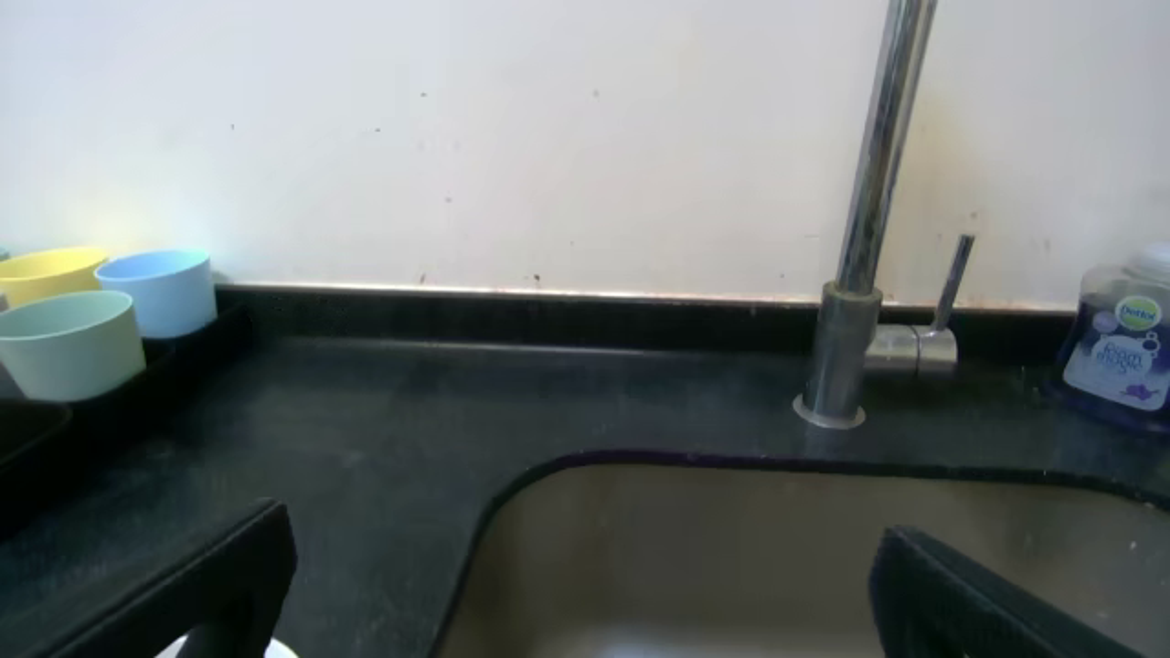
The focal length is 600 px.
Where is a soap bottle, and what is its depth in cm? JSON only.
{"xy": [1125, 348], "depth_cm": 40.5}
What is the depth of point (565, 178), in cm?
46.7
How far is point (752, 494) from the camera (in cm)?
36.9
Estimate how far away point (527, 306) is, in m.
0.500
